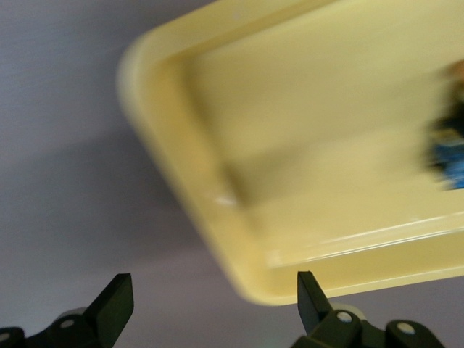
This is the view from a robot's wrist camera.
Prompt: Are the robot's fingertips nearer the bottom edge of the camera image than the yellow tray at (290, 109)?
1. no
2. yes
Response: 2. yes

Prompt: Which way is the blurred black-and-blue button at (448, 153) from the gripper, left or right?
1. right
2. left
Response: 1. right

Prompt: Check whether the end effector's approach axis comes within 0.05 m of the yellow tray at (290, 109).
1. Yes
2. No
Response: 2. No

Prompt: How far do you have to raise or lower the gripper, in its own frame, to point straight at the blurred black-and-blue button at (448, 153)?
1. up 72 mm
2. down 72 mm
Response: 1. up 72 mm

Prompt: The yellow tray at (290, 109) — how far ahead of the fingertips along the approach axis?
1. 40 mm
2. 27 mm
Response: 1. 40 mm

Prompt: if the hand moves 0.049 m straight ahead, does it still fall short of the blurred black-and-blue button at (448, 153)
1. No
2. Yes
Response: 1. No

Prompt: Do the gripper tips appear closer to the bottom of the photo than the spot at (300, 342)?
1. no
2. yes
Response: 1. no

